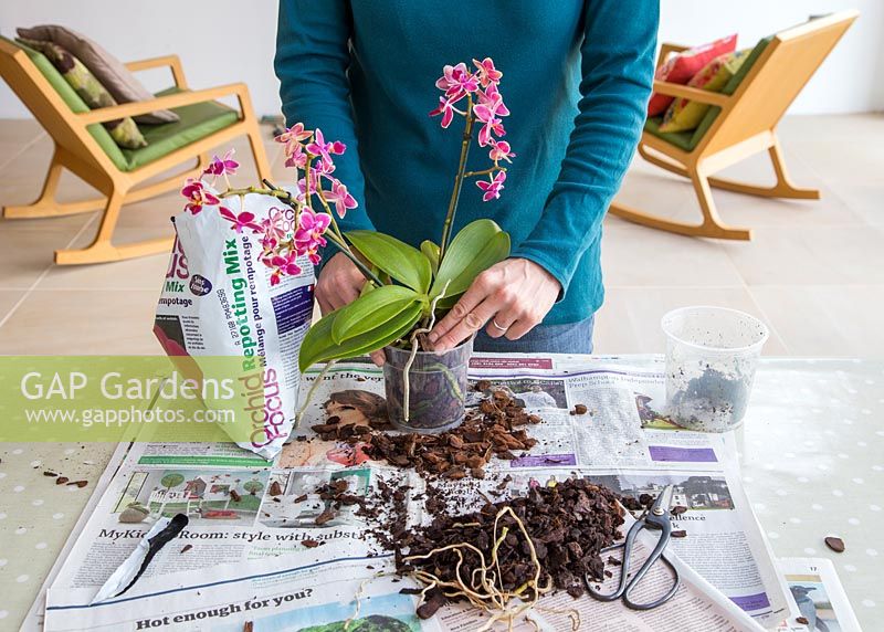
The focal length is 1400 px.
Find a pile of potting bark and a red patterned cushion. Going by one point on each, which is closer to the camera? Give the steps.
Pile of potting bark: at (465, 456), depth ~ 167.4 cm
Red patterned cushion: at (687, 69), depth ~ 414.1 cm
Compare the depths: 167.4 < 414.1
Answer: pile of potting bark
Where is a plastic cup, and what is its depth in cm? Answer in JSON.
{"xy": [711, 366], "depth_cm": 172.8}
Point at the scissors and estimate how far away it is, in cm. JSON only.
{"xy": [658, 554], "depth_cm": 151.5}
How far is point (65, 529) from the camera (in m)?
1.60
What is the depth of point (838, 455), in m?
1.72
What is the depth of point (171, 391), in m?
1.83
